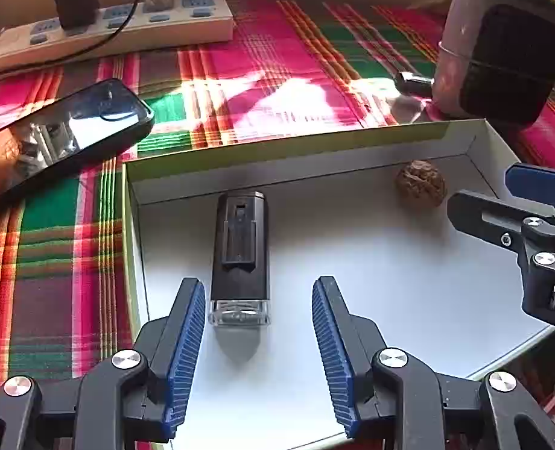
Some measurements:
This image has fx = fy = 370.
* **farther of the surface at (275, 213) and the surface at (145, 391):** The surface at (275, 213).
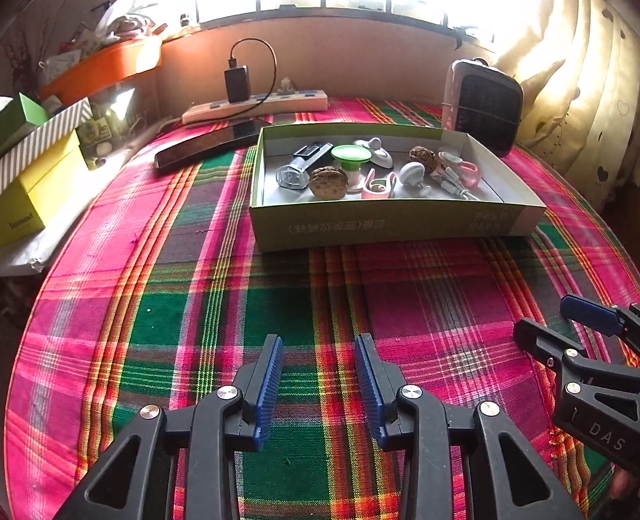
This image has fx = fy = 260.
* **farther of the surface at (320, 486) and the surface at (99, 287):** The surface at (99, 287).
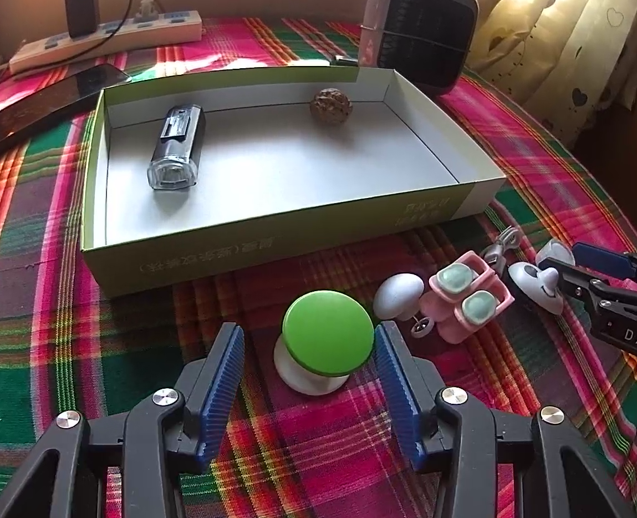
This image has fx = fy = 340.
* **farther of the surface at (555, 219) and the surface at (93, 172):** The surface at (555, 219).
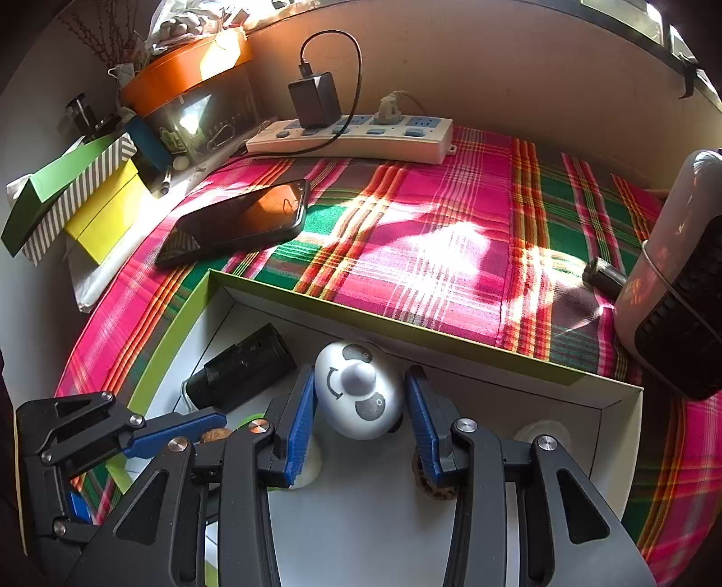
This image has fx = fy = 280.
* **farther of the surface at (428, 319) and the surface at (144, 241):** The surface at (144, 241).
